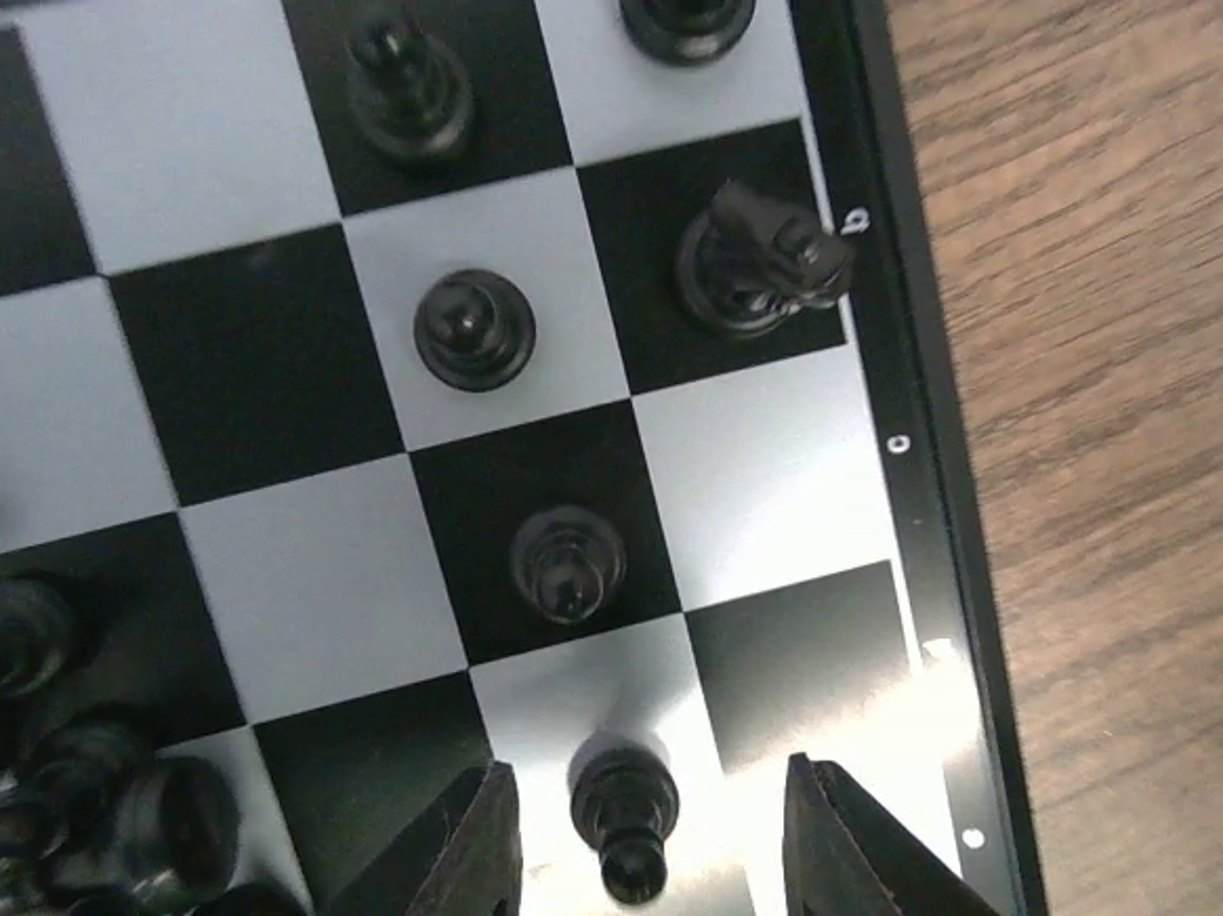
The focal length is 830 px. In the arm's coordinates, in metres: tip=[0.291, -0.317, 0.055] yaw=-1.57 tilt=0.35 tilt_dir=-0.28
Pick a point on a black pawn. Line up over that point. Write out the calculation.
Black pawn: at (625, 799)
Going straight down, the gripper lands at: (638, 742)
Offset right in the picture ≈ -0.003 m
Offset up in the picture ≈ -0.005 m
Picture right, in the arm's axes = (cos(yaw), sin(yaw)) = (cos(-1.57), sin(-1.57)) = (0.001, -1.000)
Picture up, in the arm's axes = (-sin(yaw), cos(yaw)) = (1.000, 0.001)
Move = offset right × picture right + offset up × picture up = -0.003 × (0.001, -1.000) + (-0.005) × (1.000, 0.001) = (-0.005, 0.003) m
Goal = tip + move = (0.291, -0.317) + (-0.005, 0.003) = (0.286, -0.314) m
Distance to move = √((-0.005)² + 0.003²) = 0.006 m
Lined up before moving (within 0.02 m)? 0.006 < 0.02, so yes
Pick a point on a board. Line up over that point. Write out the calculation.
Board: at (217, 440)
Going straight down, the gripper lands at: (638, 742)
Offset right in the picture ≈ -0.056 m
Offset up in the picture ≈ 0.043 m
Picture right, in the arm's axes = (cos(yaw), sin(yaw)) = (cos(-1.57), sin(-1.57)) = (0.001, -1.000)
Picture up, in the arm's axes = (-sin(yaw), cos(yaw)) = (1.000, 0.001)
Move = offset right × picture right + offset up × picture up = -0.056 × (0.001, -1.000) + 0.043 × (1.000, 0.001) = (0.043, 0.056) m
Goal = tip + move = (0.291, -0.317) + (0.043, 0.056) = (0.334, -0.261) m
Distance to move = √(0.043² + 0.056²) = 0.071 m
Lined up before moving (within 0.02 m)? 0.071 ≥ 0.02, so no
